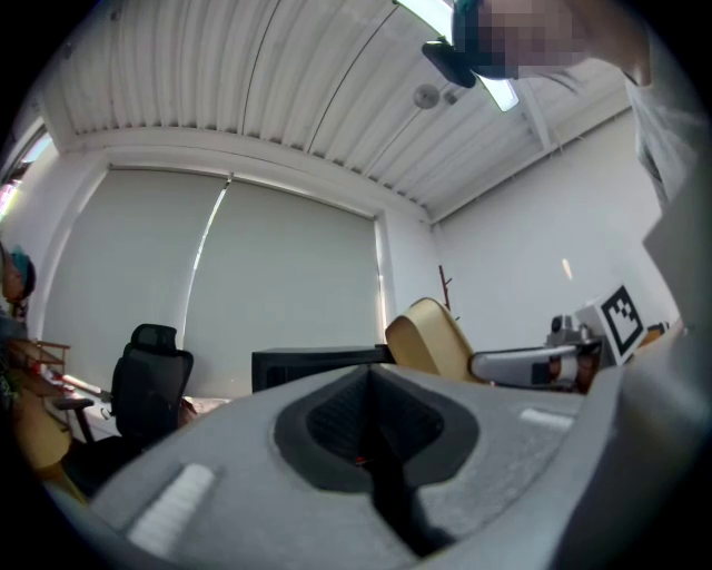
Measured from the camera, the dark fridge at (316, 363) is 0.4 m away.
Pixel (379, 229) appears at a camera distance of 2.1 m.
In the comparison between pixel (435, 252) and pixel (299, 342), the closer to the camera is pixel (299, 342).
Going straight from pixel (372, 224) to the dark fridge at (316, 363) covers 2.1 m.
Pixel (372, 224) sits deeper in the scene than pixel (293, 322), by 0.8 m.
